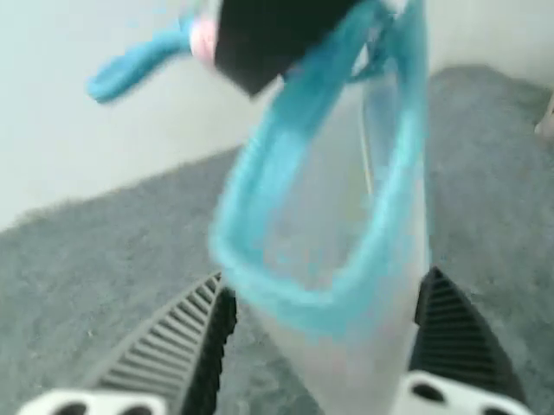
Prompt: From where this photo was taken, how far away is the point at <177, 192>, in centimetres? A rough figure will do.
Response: About 38 centimetres.

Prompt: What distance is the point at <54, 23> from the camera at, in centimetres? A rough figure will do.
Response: It's roughly 36 centimetres from the lens.

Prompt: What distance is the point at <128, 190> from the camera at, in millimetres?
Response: 390 millimetres.

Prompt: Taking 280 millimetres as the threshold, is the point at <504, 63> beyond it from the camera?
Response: yes

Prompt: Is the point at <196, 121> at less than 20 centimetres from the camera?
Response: no

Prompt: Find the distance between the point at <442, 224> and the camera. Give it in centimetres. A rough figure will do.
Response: Maybe 32 centimetres.

